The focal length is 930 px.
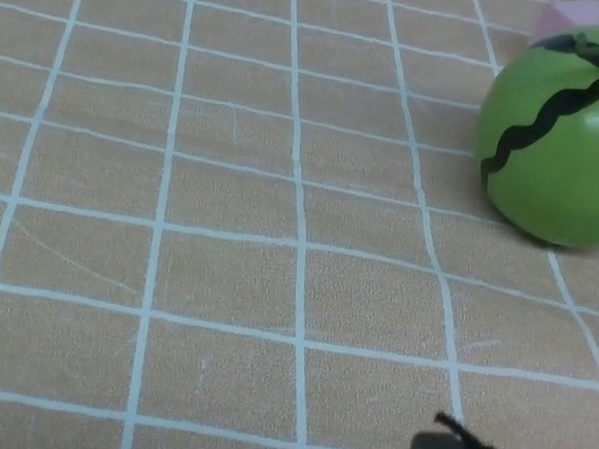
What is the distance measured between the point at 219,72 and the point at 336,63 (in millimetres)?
58

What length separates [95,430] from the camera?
0.765ft

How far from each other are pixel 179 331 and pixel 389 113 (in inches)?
6.34

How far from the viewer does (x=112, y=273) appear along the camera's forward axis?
0.277m

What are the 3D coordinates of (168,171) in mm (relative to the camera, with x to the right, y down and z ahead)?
(-45, -19, 322)

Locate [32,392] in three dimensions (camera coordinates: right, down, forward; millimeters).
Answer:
(-70, 44, 236)

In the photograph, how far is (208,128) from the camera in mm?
348

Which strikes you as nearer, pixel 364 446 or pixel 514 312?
pixel 364 446

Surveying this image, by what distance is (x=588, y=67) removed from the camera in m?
0.312

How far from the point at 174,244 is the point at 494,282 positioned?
0.111 metres

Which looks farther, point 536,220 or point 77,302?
point 536,220

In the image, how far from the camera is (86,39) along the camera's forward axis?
369 millimetres

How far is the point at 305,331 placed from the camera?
0.930 ft

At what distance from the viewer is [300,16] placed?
0.432 metres

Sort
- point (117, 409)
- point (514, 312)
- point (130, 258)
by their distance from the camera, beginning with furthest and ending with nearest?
point (514, 312) > point (130, 258) > point (117, 409)

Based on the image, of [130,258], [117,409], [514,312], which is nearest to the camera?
[117,409]

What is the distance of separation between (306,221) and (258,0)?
151 mm

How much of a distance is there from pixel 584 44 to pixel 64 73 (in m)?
0.182

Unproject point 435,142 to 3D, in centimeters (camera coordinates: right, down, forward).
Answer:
(5.4, -3.3, 38.4)

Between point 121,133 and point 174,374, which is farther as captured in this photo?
point 121,133

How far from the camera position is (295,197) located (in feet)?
1.088

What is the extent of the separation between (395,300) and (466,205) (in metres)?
0.068

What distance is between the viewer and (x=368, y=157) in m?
0.364
